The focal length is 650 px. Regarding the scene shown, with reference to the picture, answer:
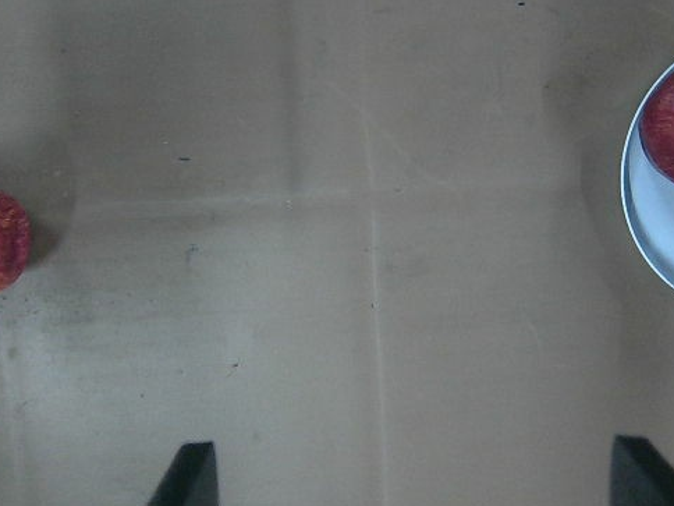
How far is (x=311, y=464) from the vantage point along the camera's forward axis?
0.453 metres

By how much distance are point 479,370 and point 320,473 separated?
5.14 inches

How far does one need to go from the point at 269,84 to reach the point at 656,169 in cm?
24.7

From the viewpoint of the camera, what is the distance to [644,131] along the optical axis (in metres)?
0.379

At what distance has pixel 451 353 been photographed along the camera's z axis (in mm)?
439

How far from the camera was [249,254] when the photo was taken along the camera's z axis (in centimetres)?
43.1

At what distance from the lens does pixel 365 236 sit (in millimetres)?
427

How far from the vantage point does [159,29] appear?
1.342 feet

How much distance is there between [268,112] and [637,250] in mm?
261

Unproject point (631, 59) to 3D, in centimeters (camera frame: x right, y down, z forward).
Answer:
(19.0, -12.5, 40.6)

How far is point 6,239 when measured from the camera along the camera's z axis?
0.385 meters

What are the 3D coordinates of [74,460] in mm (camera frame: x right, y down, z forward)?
(-179, 141, 453)

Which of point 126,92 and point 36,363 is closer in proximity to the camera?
point 126,92

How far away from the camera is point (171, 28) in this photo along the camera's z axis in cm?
40.9

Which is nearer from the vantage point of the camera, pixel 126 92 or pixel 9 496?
pixel 126 92

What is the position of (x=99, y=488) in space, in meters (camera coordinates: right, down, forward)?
(-0.162, 0.161, 0.456)

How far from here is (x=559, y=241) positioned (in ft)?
1.396

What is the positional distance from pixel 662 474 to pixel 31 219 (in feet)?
1.337

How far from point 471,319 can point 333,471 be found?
142mm

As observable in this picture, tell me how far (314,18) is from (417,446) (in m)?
0.294
